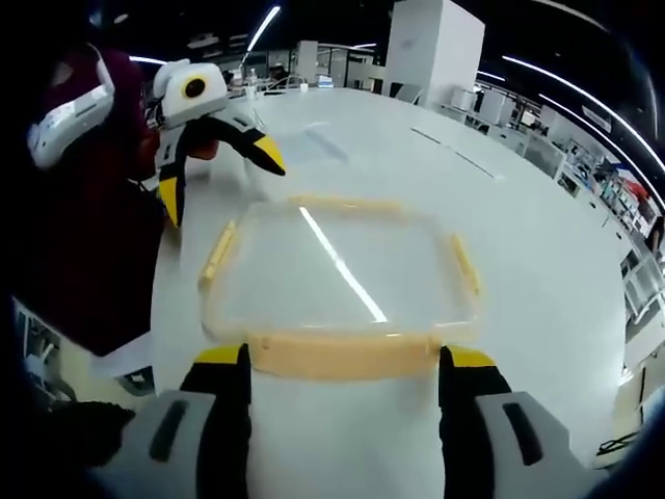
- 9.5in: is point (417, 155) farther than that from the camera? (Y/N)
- Y
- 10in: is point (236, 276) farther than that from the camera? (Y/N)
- N
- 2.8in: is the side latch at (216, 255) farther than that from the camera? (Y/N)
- Y
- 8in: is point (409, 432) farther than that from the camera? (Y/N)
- N
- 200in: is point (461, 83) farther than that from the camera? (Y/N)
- N
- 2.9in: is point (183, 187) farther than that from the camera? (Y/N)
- Y
